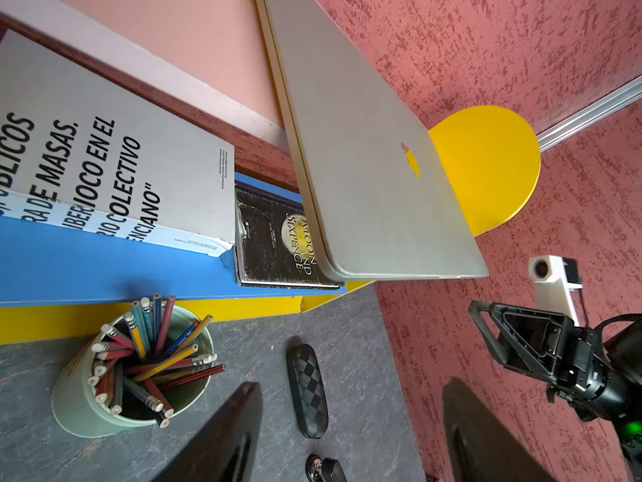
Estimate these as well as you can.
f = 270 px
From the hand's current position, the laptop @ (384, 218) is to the right.
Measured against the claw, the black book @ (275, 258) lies left.
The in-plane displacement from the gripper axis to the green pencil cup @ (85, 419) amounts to 10.5in to the left and 7.2in down.
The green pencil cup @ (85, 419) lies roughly 13.4in from the fingertips.
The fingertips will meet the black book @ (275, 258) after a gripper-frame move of 4.7in to the left, 5.0in down and 11.9in forward.
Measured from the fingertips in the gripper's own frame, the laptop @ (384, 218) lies 0.7in to the right, 1.1in up and 3.2in forward.
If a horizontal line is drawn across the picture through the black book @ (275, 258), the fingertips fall below it.
